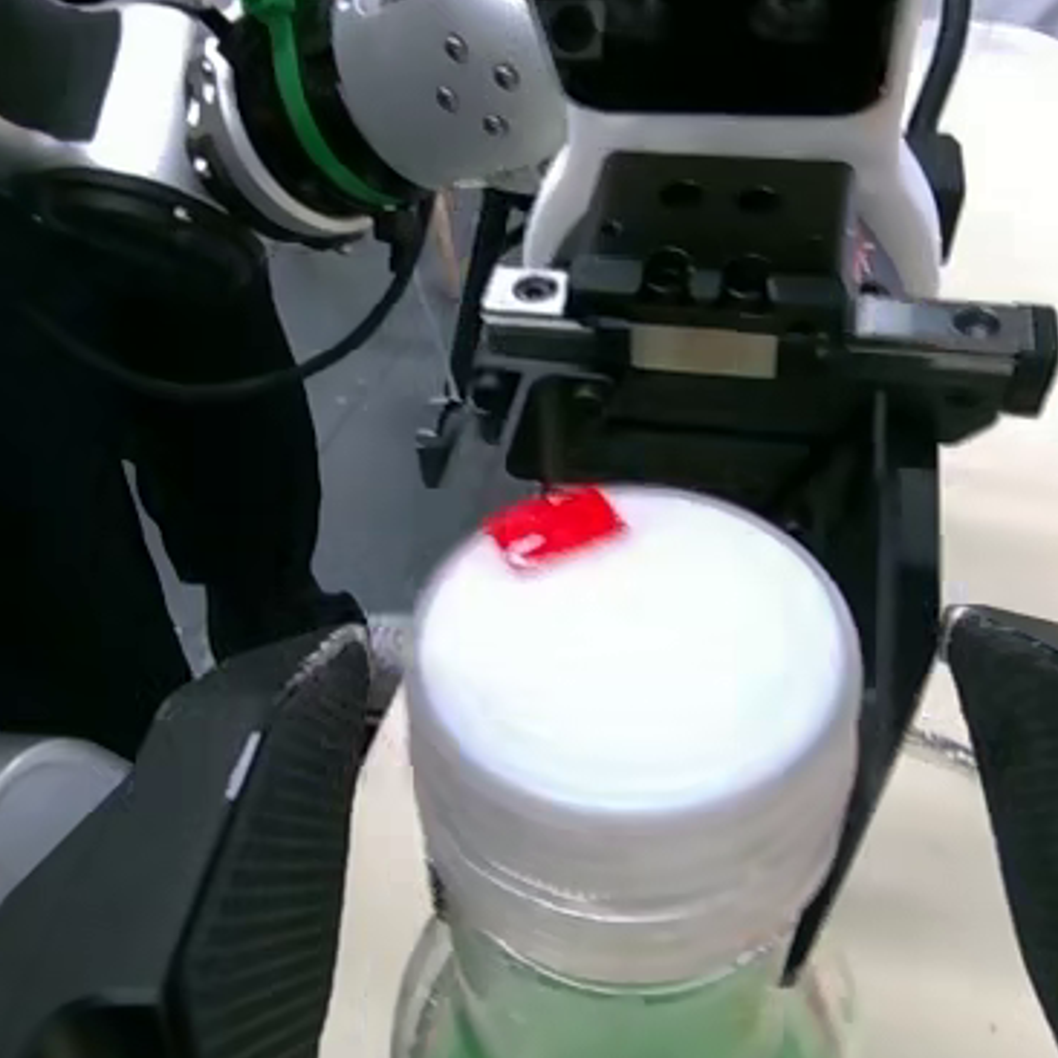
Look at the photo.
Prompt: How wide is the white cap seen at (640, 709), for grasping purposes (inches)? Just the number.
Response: 1.3

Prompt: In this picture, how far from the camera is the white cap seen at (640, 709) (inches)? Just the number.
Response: 3.3

